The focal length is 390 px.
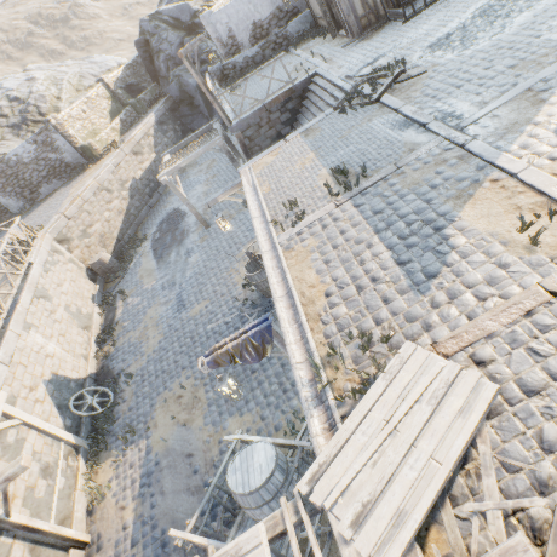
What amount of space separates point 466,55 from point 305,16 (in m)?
12.7

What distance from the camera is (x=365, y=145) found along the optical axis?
8.73 meters

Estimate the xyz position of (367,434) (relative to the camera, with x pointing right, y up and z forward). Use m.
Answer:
(0.97, -1.66, 4.13)

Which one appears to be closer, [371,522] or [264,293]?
[371,522]

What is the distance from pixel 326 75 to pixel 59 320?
13249 mm

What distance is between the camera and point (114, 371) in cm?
1442

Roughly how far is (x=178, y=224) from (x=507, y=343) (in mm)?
18384

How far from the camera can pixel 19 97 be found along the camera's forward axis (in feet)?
103

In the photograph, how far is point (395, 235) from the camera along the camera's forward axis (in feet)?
20.2

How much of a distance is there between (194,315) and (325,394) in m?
9.81

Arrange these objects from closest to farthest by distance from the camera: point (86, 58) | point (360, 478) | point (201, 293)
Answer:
point (360, 478)
point (201, 293)
point (86, 58)

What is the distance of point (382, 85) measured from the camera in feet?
34.2

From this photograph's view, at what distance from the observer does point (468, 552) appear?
10.4 ft

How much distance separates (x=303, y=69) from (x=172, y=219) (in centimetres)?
1030

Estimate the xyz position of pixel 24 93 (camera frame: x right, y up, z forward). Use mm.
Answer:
(-19496, 14436, 31955)

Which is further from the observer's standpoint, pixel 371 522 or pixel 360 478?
pixel 360 478

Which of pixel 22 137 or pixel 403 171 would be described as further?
pixel 22 137

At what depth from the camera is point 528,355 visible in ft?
12.6

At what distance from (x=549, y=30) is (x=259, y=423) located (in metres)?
11.0

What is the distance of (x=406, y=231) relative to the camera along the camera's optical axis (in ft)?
19.9

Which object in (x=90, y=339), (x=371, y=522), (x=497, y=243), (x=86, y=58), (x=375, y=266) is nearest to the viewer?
(x=371, y=522)

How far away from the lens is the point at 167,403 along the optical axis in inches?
461

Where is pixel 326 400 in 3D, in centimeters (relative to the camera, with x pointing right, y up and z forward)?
(61, -150, 481)
